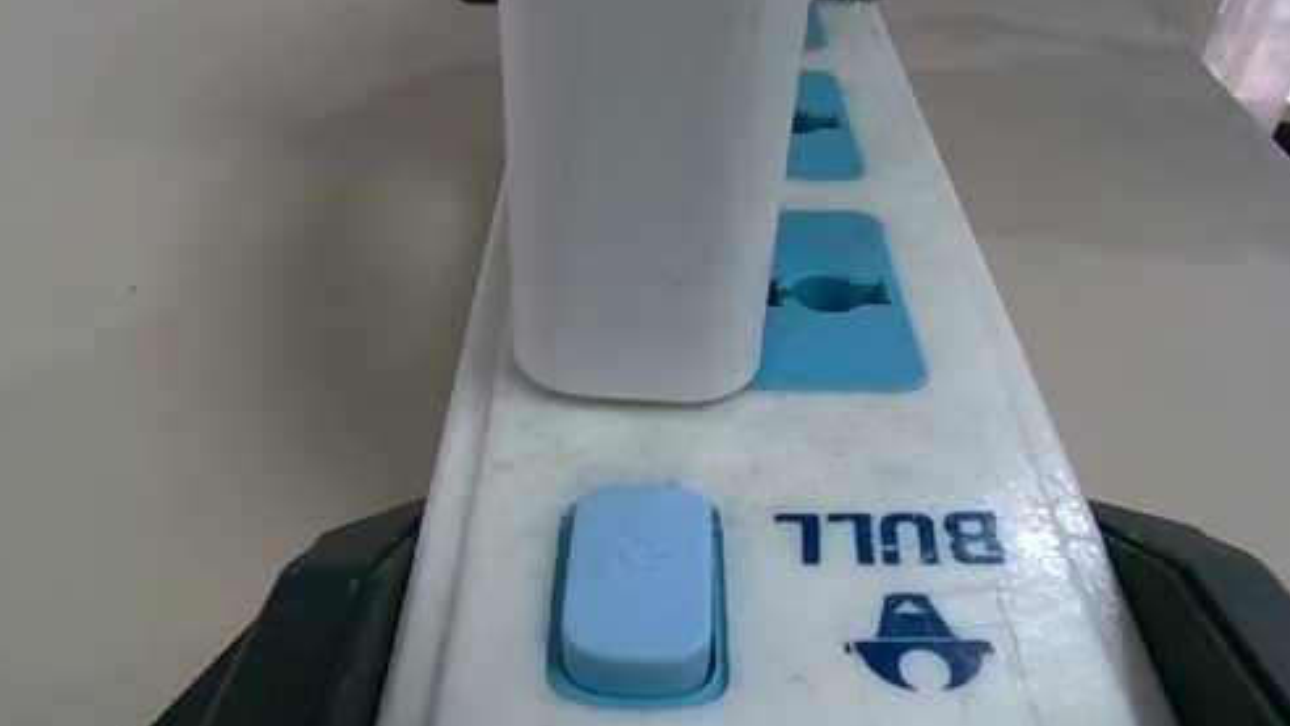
Next, the distance between the blue switch and the white charger. Report lengths in cm. A rough figure will do.
4 cm.
Give the depth of the blue switch relative to the camera. Report lengths in cm. A rough figure will do.
8 cm.
Depth of the white charger from the viewer, in cm? A rough figure will do.
8 cm.
